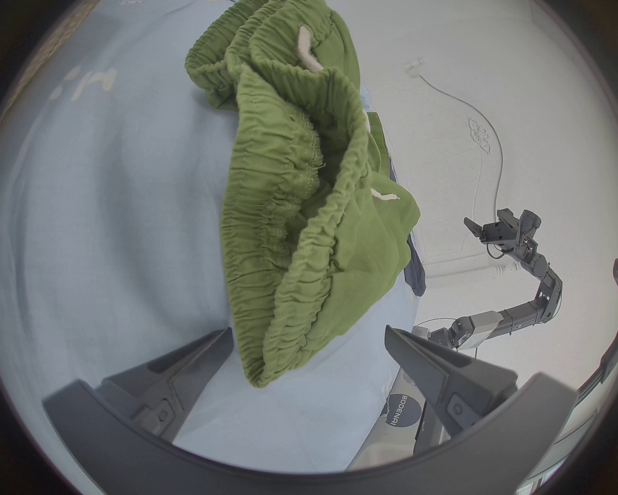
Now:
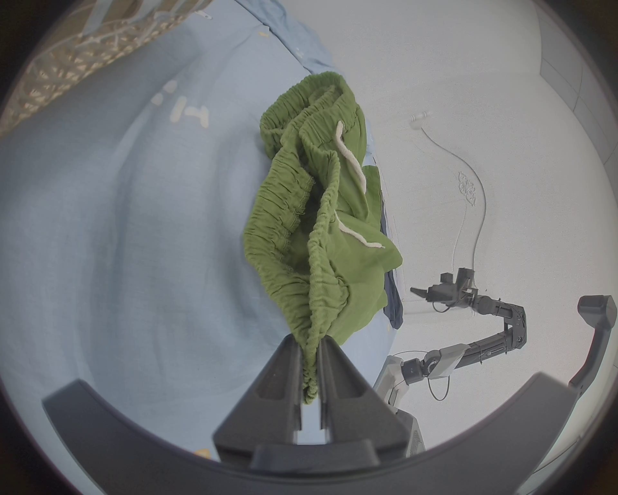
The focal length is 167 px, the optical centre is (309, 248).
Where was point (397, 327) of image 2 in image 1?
[420, 294]
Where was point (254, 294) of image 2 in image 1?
[196, 304]
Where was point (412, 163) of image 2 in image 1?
[415, 113]
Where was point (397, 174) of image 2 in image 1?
[401, 126]
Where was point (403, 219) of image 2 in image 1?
[415, 175]
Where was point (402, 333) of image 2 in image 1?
[426, 300]
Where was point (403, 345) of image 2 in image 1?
[429, 313]
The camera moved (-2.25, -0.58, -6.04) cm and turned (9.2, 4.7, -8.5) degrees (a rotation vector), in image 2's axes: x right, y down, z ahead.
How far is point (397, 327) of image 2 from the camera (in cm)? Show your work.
Match in image 1: (420, 294)
Lens distortion: too large to triangulate
Depth ≈ 61.4 cm
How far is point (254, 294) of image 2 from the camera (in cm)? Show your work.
Match in image 1: (196, 304)
Lens distortion: too large to triangulate
Depth ≈ 12.0 cm
